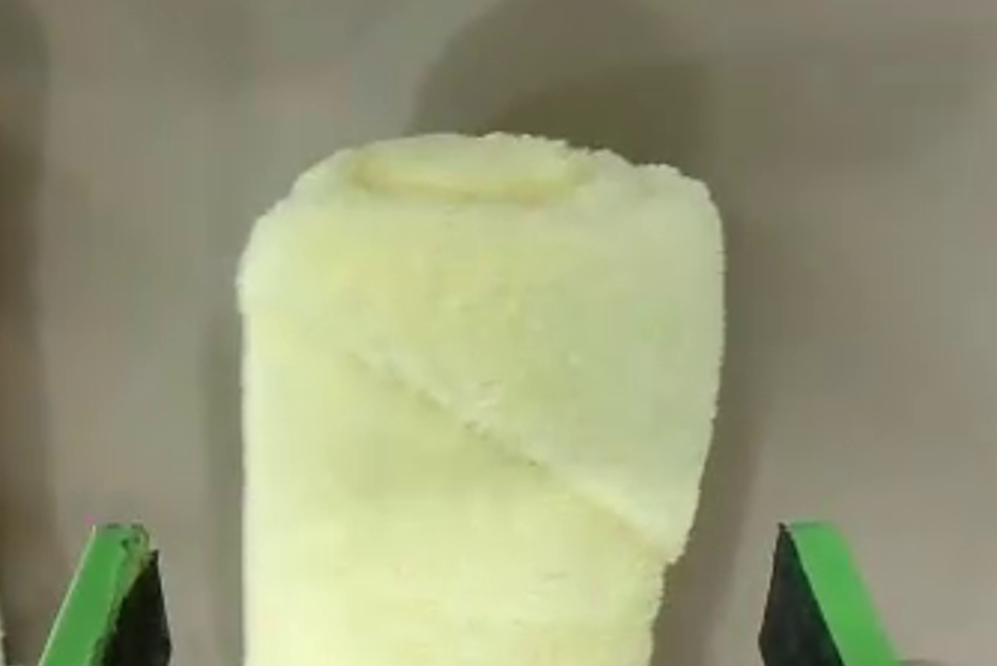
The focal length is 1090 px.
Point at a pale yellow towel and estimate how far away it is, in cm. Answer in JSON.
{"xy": [476, 434], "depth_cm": 15.4}
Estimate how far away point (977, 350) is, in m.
0.196
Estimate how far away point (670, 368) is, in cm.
16.3
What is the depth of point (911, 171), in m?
0.190
